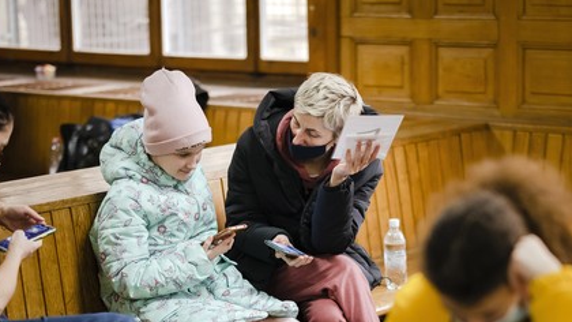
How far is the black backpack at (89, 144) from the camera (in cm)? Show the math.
Opposite edges: (59, 130), (113, 130)
Physical size: about 26.6 cm
Size in pixels = 113 - 59 = 54 px
Focal length: about 1280 px
Distance = focal length * physical size / size in pixels = 1280 * 26.6 / 54 = 630.5 cm
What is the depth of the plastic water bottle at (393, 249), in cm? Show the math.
Opposite edges: (393, 218), (396, 289)
Physical size: about 26.8 cm
Size in pixels = sqrt((396 - 393)^2 + (289 - 218)^2) = 71 px
Distance = focal length * physical size / size in pixels = 1280 * 26.8 / 71 = 483.2 cm
